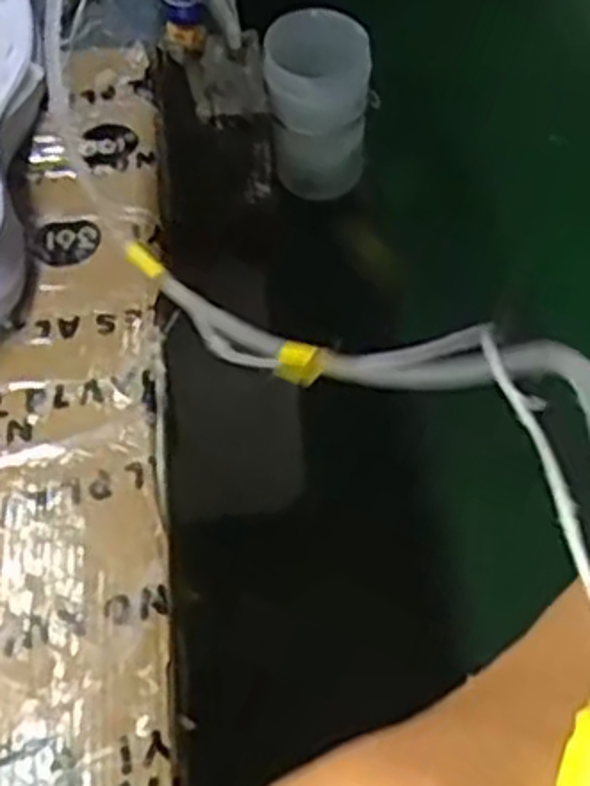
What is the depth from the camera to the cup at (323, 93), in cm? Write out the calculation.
Edges: (317, 8), (317, 201)
Actual span across the line of sight ~ 14.1 cm
Span in pixels = 201 - 8 = 193 px
Focal length ~ 1060 px
Depth = focal length * actual span / span in pixels = 1060 * 14.1 / 193 = 77.4 cm
